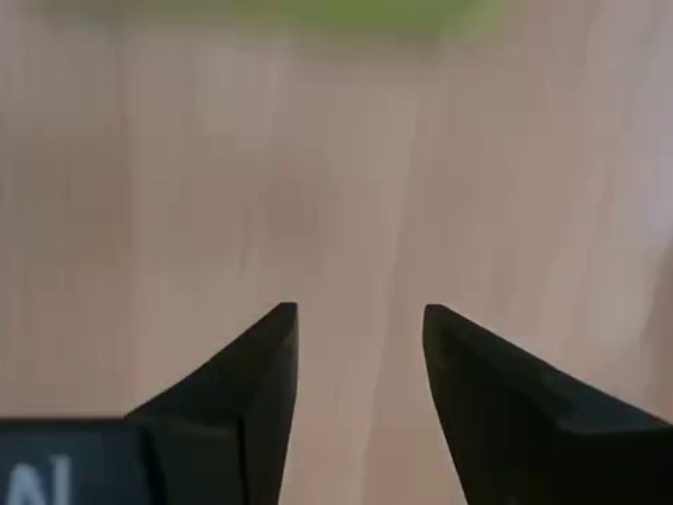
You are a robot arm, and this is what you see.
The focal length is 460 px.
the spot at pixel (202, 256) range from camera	15.9 centimeters
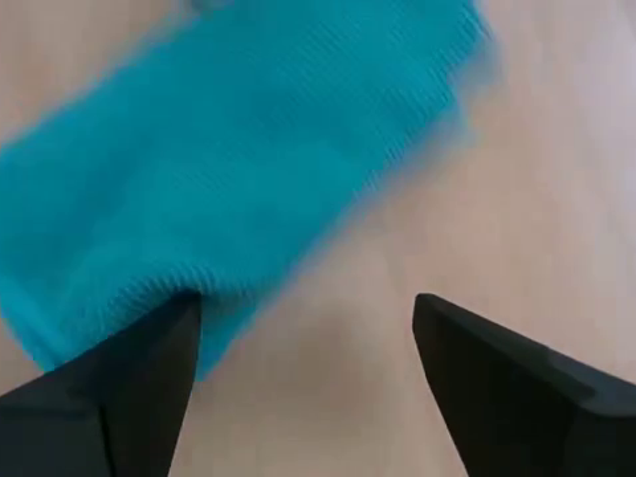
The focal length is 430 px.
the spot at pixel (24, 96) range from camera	12.9 centimeters
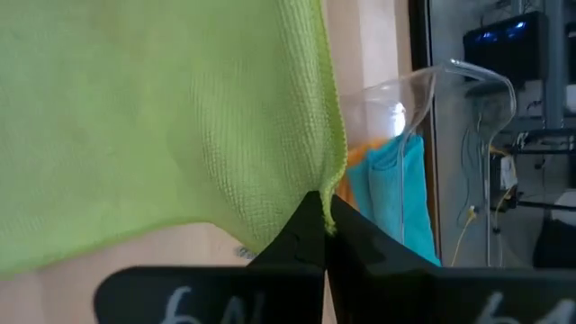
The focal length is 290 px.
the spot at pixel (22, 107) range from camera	14.9 centimeters
